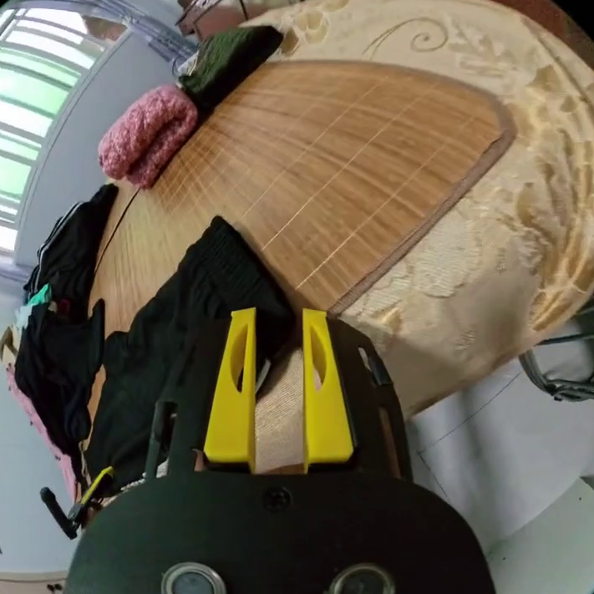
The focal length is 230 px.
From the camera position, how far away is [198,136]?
46.3cm

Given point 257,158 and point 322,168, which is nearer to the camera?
point 322,168

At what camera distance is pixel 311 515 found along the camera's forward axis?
0.037m

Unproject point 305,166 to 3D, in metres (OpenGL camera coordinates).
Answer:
(0.011, 0.151, -0.251)

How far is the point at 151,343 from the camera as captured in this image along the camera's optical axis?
28.6 cm

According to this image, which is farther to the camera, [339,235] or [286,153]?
[286,153]

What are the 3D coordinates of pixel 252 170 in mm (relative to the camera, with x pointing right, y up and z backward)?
(-59, 180, -301)

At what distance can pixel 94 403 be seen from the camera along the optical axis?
1.545ft

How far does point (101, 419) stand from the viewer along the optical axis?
369mm

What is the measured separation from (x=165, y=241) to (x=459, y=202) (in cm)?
44.4

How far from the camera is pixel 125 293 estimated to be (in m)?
0.450

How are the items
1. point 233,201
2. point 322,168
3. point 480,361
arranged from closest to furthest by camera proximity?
1. point 480,361
2. point 322,168
3. point 233,201

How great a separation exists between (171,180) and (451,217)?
0.549 metres

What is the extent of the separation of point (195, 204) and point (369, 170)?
292mm

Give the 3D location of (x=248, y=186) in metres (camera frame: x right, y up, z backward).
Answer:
(-0.063, 0.150, -0.295)

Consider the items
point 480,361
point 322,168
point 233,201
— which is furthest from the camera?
point 233,201

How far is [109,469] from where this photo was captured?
0.314 m

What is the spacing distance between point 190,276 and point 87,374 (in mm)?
615

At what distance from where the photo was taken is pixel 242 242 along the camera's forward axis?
0.815 ft

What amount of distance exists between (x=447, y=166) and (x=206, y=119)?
576 mm

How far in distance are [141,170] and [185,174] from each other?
0.183 meters

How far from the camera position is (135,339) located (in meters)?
0.314
